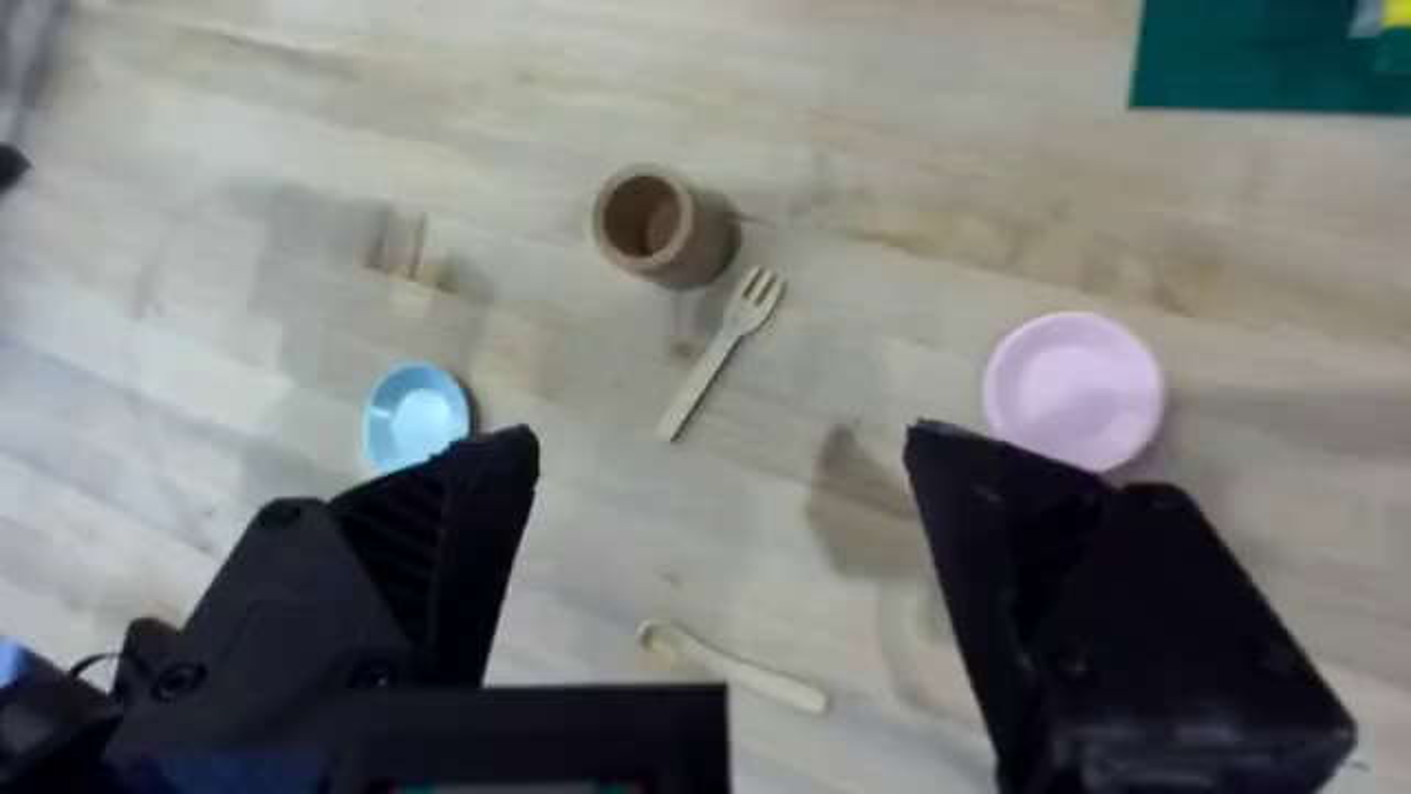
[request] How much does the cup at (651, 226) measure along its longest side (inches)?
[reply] 3.2 inches
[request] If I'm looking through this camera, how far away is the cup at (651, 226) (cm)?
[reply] 46.8 centimeters
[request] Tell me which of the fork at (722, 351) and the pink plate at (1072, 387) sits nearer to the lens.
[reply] the pink plate
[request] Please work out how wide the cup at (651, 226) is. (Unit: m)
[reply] 0.053 meters
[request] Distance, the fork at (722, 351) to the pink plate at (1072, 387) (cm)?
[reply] 18.3 centimeters
